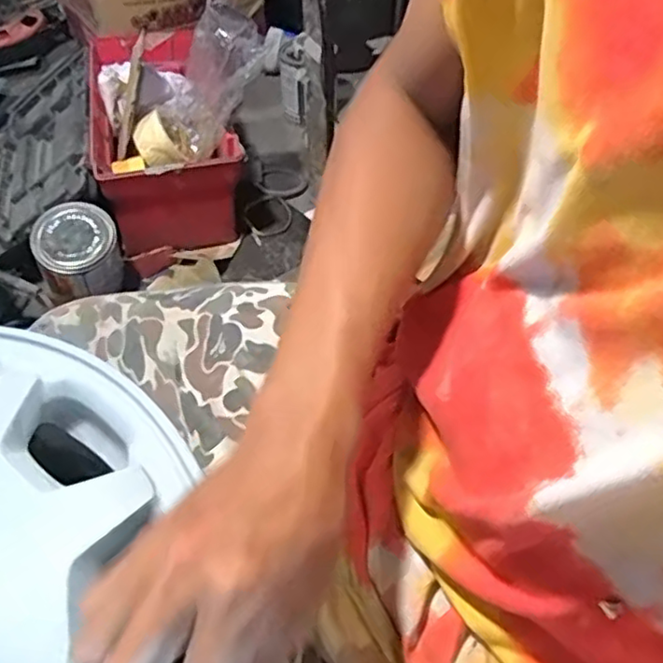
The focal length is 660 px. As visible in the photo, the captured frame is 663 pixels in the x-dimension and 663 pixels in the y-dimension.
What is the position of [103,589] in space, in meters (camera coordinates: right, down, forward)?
(-0.099, 0.110, 0.284)

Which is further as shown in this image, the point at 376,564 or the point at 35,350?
the point at 35,350

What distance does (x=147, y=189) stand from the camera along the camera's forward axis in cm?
87.4

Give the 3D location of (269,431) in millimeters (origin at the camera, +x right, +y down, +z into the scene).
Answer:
(-31, 47, 318)

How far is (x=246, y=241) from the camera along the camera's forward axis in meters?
0.988

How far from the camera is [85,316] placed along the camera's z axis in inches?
21.32

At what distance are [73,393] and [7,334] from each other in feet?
0.217

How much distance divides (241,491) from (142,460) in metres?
0.102

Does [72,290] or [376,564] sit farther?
[72,290]

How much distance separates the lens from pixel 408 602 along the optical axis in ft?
1.180

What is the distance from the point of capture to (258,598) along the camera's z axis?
0.849ft

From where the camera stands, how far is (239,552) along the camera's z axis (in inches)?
10.36

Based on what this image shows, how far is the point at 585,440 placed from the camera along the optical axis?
0.262m

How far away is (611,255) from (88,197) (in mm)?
748

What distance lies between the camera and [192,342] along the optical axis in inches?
19.92

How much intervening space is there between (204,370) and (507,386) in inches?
10.17

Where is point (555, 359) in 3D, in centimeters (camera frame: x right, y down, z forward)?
(9.2, 1.0, 28.4)

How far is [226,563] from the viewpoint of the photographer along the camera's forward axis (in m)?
0.259

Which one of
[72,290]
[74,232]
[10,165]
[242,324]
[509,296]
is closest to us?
[509,296]

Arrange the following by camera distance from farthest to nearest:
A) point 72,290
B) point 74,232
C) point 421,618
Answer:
point 72,290 > point 74,232 > point 421,618

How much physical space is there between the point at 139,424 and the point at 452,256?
0.220 m

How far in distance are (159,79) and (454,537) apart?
0.910 m
